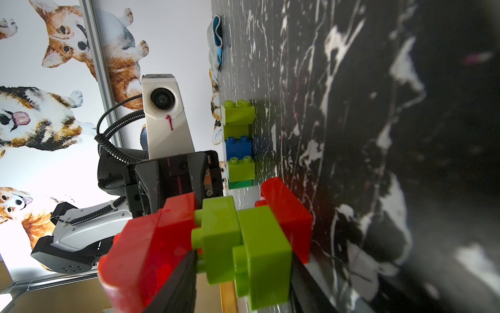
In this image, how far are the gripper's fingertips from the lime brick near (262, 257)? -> 3.4 centimeters
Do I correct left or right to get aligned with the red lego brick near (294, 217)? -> right
